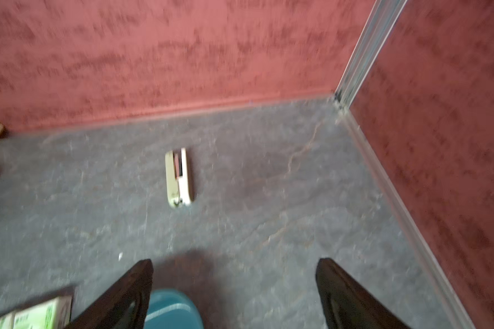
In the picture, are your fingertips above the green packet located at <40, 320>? Yes.
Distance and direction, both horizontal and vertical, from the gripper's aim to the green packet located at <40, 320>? It needs 24.6 centimeters left and 18.8 centimeters down.
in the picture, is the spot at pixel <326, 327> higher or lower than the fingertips In the picture, the spot at pixel <326, 327> appears lower than the fingertips.
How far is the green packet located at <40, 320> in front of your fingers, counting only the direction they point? Looks like 6.7 centimeters.
